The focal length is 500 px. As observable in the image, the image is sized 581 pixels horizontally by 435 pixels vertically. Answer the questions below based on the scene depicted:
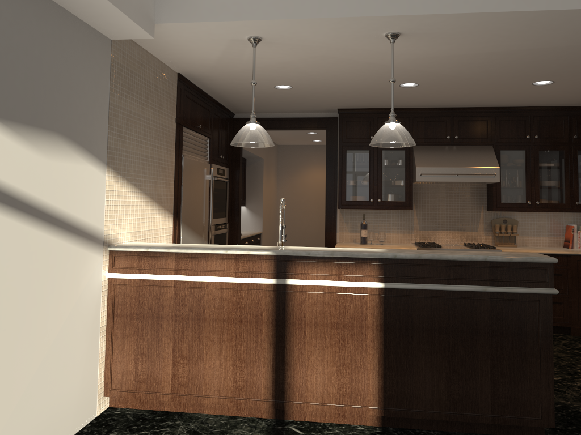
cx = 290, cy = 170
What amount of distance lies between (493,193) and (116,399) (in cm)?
461

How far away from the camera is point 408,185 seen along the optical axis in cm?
610

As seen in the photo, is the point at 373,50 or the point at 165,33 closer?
the point at 165,33

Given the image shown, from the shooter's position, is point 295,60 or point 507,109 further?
point 507,109

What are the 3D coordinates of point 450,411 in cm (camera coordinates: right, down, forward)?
(97, 147, 304)

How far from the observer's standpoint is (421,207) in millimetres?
6352

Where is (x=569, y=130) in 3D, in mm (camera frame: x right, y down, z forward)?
(3283, -468, 5898)

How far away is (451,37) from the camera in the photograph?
3551 millimetres

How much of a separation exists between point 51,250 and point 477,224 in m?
5.06

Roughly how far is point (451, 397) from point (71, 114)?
284cm

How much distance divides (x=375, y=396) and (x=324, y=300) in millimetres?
656

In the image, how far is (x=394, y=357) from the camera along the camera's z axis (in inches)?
122

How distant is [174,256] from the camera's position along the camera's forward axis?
131 inches

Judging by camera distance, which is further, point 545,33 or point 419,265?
point 545,33

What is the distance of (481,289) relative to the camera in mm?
3038

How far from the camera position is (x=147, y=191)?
13.1 feet

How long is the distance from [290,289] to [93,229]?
51.6 inches

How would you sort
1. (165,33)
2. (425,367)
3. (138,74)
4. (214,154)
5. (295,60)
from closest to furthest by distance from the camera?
(425,367) → (165,33) → (138,74) → (295,60) → (214,154)

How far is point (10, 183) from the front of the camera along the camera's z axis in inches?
95.3

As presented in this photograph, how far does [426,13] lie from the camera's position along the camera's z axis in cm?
314

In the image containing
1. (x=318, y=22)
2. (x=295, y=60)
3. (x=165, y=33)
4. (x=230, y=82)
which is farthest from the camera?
(x=230, y=82)

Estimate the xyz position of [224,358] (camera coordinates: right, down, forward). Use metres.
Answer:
(-0.43, 1.22, 3.24)

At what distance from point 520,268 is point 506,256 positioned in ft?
0.34
